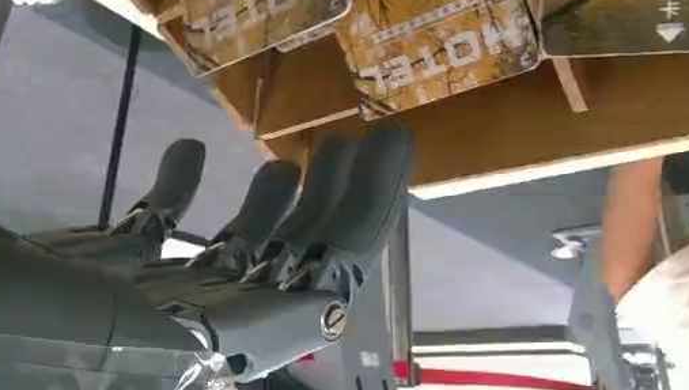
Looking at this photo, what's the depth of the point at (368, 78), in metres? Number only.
0.169
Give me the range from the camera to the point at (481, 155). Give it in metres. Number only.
0.177
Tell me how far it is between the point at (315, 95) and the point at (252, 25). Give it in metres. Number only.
0.043
